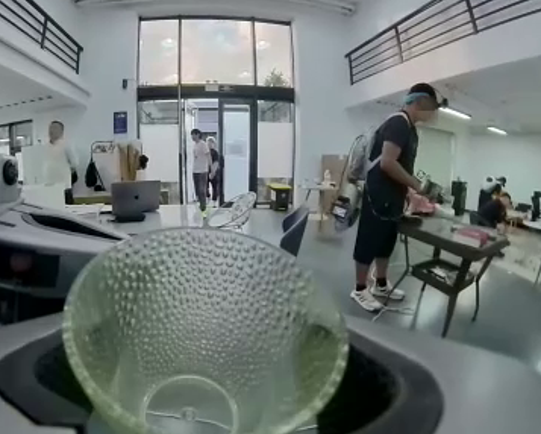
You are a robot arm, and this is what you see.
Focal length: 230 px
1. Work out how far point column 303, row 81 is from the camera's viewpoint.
Roughly 4.741 m
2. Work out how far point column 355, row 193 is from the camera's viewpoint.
Roughly 1.840 m
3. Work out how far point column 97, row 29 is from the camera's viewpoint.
Roughly 2.951 m
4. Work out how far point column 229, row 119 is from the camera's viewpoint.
Roughly 4.701 m
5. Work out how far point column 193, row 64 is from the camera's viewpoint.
Roughly 4.150 m
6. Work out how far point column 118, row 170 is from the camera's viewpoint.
Roughly 3.598 m
